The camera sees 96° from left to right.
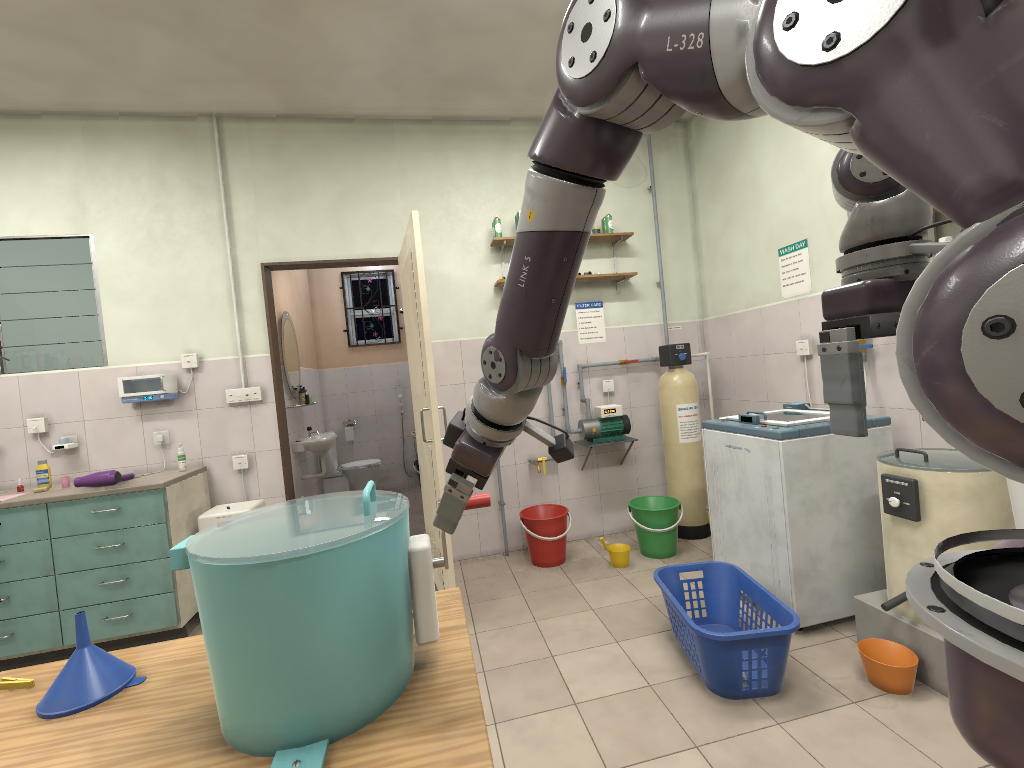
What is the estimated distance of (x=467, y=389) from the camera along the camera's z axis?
3.14 m

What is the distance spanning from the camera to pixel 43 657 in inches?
91.10

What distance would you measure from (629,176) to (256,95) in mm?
2469

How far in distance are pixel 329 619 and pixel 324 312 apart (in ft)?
17.55

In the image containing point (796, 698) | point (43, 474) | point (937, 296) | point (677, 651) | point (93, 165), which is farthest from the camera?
point (93, 165)

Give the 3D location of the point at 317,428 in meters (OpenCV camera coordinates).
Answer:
(-2.138, 0.489, 5.036)

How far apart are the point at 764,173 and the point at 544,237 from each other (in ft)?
9.97

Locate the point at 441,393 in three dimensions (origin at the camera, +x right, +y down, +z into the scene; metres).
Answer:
(-0.478, 0.064, 3.104)

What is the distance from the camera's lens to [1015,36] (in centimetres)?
15.4

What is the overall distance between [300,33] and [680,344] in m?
2.77

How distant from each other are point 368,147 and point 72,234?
1.81m

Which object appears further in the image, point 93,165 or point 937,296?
point 93,165

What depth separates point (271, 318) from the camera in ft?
9.60

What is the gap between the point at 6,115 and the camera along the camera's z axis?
8.643ft

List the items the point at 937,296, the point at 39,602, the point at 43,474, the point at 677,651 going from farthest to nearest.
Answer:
1. the point at 43,474
2. the point at 39,602
3. the point at 677,651
4. the point at 937,296

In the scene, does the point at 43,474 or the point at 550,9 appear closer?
the point at 550,9

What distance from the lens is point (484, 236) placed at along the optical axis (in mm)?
3172

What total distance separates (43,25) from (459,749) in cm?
327.7

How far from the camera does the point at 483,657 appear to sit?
6.626 feet

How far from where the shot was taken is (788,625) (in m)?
1.59

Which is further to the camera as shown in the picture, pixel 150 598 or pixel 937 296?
pixel 150 598

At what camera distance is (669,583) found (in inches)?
83.14

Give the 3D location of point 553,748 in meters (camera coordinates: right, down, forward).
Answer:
(0.136, 1.191, 1.497)
